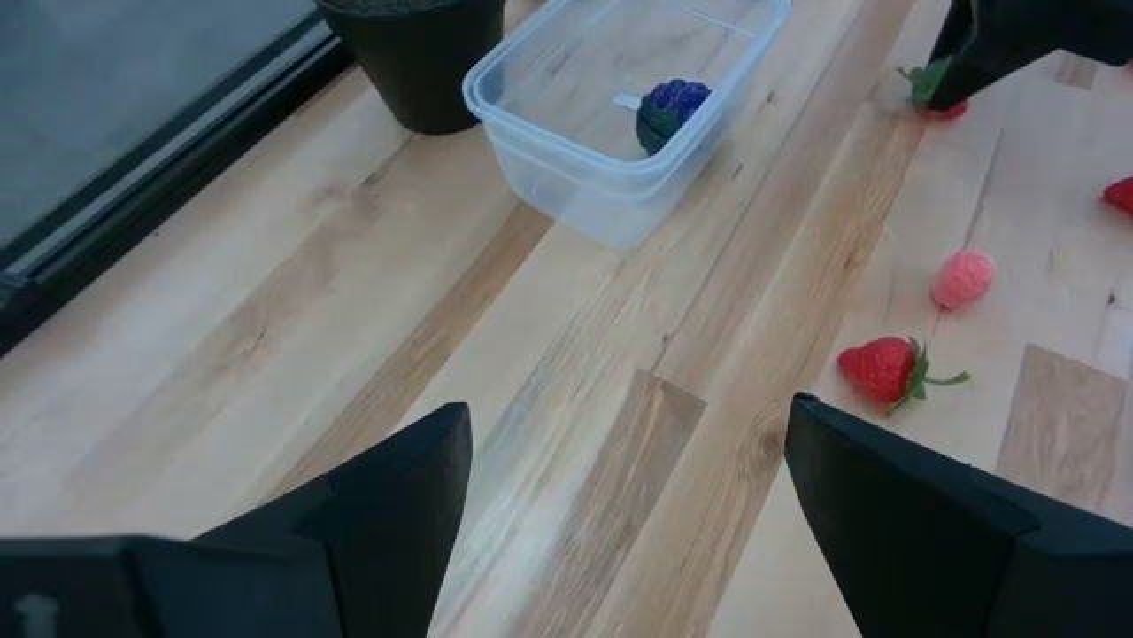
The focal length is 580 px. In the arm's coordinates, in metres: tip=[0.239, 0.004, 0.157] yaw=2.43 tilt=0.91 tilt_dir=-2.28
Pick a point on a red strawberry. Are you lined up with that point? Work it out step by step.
Red strawberry: at (882, 365)
Where the gripper would land if lowered straight down: (594, 572)
Gap right in the picture ≈ 0.138 m
Gap up in the picture ≈ 0.088 m
Picture right, in the arm's axes = (cos(yaw), sin(yaw)) = (cos(2.43), sin(2.43)) = (-0.757, 0.653)
Picture up, in the arm's axes = (-sin(yaw), cos(yaw)) = (-0.653, -0.757)
Move = gap right · picture right + gap up · picture up = 0.138 · (-0.757, 0.653) + 0.088 · (-0.653, -0.757) = (-0.162, 0.023) m
Target = tip + move = (0.239, 0.004) + (-0.162, 0.023) = (0.077, 0.027) m
Length of the move = √((-0.162)² + 0.023²) = 0.164 m
Lined up (within 0.02 m)? 0.164 ≥ 0.02, so no
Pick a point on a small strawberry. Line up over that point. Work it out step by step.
Small strawberry: at (926, 77)
Where the gripper would land if lowered straight down: (594, 572)
Gap right in the picture ≈ 0.222 m
Gap up in the picture ≈ 0.294 m
Picture right, in the arm's axes = (cos(yaw), sin(yaw)) = (cos(2.43), sin(2.43)) = (-0.757, 0.653)
Picture up, in the arm's axes = (-sin(yaw), cos(yaw)) = (-0.653, -0.757)
Move = gap right · picture right + gap up · picture up = 0.222 · (-0.757, 0.653) + 0.294 · (-0.653, -0.757) = (-0.360, -0.078) m
Target = tip + move = (0.239, 0.004) + (-0.360, -0.078) = (-0.121, -0.074) m
Length of the move = √((-0.360)² + (-0.078)²) = 0.368 m
Lined up already (within 0.02 m)? 0.368 ≥ 0.02, so no
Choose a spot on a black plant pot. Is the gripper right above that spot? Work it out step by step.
Black plant pot: at (418, 46)
Where the gripper would land if lowered straight down: (594, 572)
Gap right in the picture ≈ -0.099 m
Gap up in the picture ≈ 0.267 m
Picture right, in the arm's axes = (cos(yaw), sin(yaw)) = (cos(2.43), sin(2.43)) = (-0.757, 0.653)
Picture up, in the arm's axes = (-sin(yaw), cos(yaw)) = (-0.653, -0.757)
Move = gap right · picture right + gap up · picture up = -0.099 · (-0.757, 0.653) + 0.267 · (-0.653, -0.757) = (-0.099, -0.267) m
Target = tip + move = (0.239, 0.004) + (-0.099, -0.267) = (0.140, -0.263) m
Length of the move = √((-0.099)² + (-0.267)²) = 0.285 m
Lined up (within 0.02 m)? 0.285 ≥ 0.02, so no
